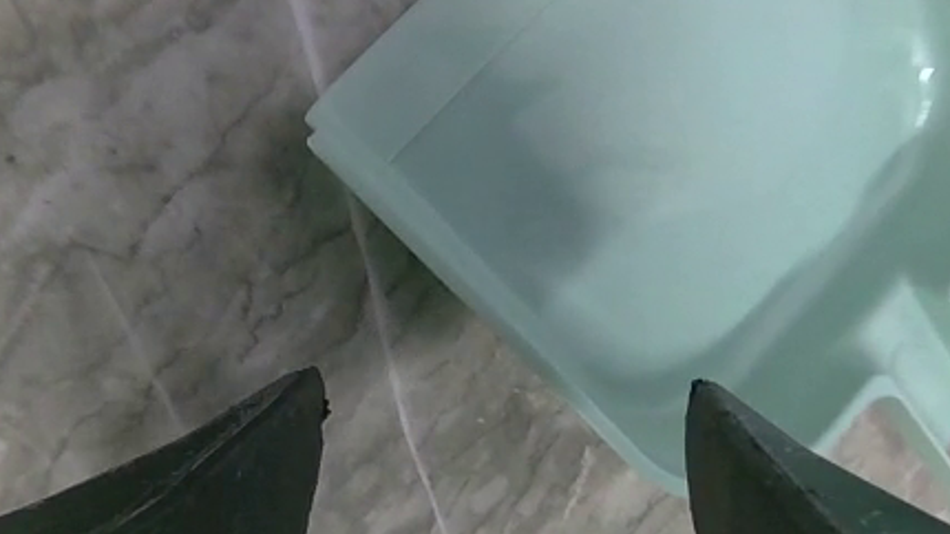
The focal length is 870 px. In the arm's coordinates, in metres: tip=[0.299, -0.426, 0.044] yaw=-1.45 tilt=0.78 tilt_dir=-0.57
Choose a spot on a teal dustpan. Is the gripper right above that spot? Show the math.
Teal dustpan: at (719, 155)
Where the gripper would land: (435, 345)
Offset right in the picture ≈ 0.070 m
Offset up in the picture ≈ 0.034 m
Picture right, in the arm's axes = (cos(yaw), sin(yaw)) = (cos(-1.45), sin(-1.45)) = (0.121, -0.993)
Picture up, in the arm's axes = (-sin(yaw), cos(yaw)) = (0.993, 0.121)
Move = offset right * picture right + offset up * picture up = 0.070 * (0.121, -0.993) + 0.034 * (0.993, 0.121) = (0.042, -0.065) m
Goal = tip + move = (0.299, -0.426) + (0.042, -0.065) = (0.341, -0.491) m
Distance to move = sqrt(0.042^2 + (-0.065)^2) = 0.077 m
Lined up (within 0.02 m)? 0.077 >= 0.02, so no
